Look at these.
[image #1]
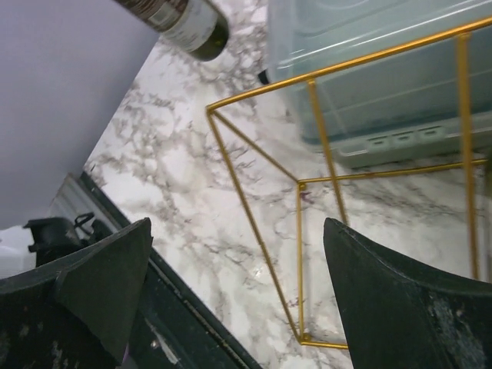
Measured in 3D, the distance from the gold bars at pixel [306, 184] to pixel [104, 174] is 465 millimeters.
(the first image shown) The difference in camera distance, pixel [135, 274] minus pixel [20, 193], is -541 millimeters.
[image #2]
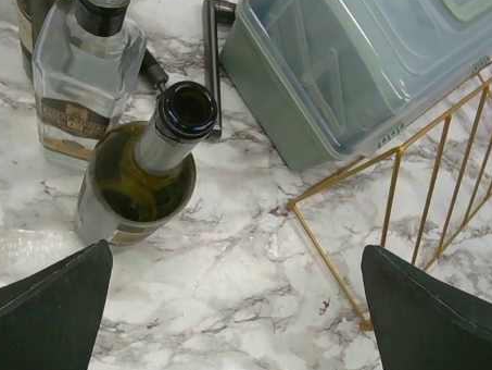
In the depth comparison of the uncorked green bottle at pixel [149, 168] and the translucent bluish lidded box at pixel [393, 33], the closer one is the uncorked green bottle.
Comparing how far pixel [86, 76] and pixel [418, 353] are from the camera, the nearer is pixel [418, 353].
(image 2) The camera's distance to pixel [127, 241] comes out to 366 millimeters.
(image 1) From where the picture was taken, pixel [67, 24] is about 592 millimeters away.
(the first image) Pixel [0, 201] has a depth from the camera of 648 millimeters.
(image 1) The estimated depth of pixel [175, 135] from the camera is 566 millimeters.
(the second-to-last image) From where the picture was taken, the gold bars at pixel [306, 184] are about 406 millimeters away.
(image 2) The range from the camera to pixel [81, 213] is 367 millimeters.
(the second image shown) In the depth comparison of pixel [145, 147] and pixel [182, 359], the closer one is pixel [145, 147].
